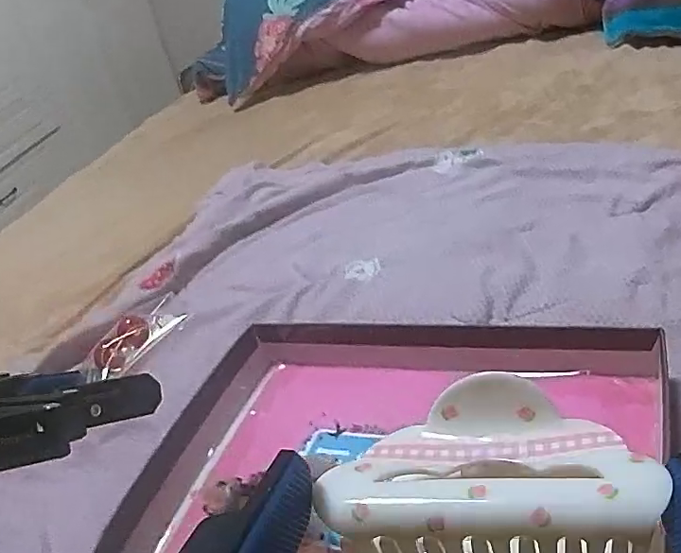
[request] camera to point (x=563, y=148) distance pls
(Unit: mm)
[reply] Roughly 614 millimetres.
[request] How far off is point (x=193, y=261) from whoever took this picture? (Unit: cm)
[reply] It's 63.8 centimetres away.
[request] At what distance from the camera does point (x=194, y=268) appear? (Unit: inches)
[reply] Approximately 25.0 inches.
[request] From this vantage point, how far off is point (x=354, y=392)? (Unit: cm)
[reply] About 40.7 centimetres.
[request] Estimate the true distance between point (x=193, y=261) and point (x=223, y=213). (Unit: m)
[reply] It's about 0.104 metres.
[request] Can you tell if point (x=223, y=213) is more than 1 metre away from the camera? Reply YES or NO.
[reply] NO
